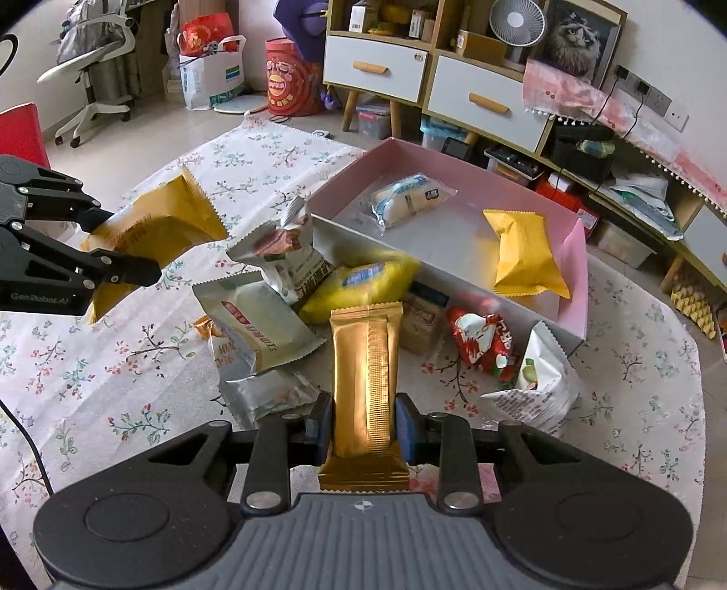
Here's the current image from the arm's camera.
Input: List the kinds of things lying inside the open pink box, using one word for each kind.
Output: packets
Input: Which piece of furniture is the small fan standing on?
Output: the cabinet with white drawers
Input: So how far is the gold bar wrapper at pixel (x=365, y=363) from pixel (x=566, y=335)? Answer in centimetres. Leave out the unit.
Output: 16.1
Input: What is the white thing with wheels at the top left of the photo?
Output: an office chair
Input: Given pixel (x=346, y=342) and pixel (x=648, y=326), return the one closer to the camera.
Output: pixel (x=346, y=342)
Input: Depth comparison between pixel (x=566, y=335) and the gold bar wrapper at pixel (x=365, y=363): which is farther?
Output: pixel (x=566, y=335)
